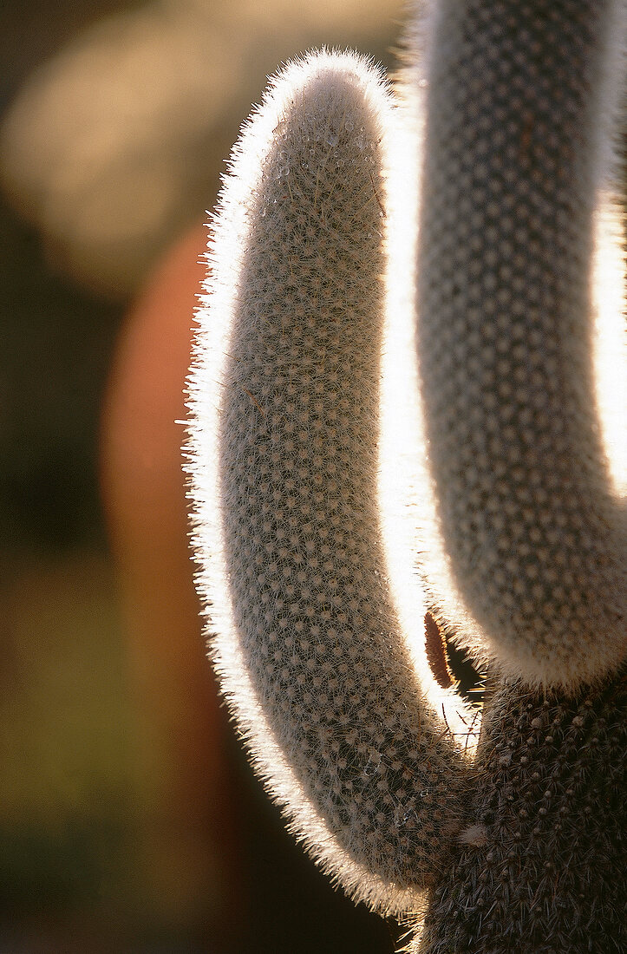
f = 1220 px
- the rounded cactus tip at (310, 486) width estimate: 50 mm
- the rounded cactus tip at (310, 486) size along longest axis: 230 mm
